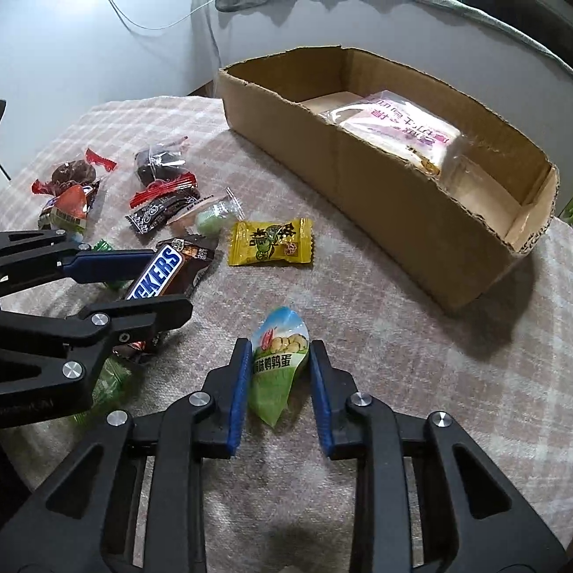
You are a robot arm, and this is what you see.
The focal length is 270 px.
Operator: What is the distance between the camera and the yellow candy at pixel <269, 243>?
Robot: roughly 14.9 cm
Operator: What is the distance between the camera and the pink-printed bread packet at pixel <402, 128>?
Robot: roughly 15.3 cm
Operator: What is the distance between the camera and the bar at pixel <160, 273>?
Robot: roughly 13.4 cm
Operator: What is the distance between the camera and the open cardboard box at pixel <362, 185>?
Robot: roughly 12.9 cm
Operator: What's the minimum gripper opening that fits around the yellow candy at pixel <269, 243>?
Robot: roughly 2.3 cm
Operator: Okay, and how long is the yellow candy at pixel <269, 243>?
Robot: roughly 4.9 cm
